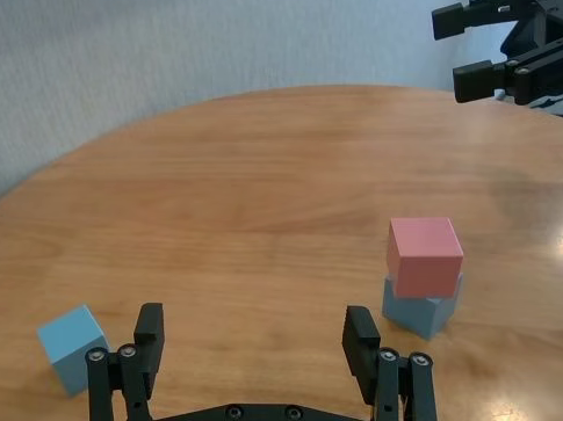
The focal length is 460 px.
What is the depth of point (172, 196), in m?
0.409
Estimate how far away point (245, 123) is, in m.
0.518
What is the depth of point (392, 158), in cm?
41.5
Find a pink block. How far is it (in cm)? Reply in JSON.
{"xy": [425, 253], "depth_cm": 22.1}
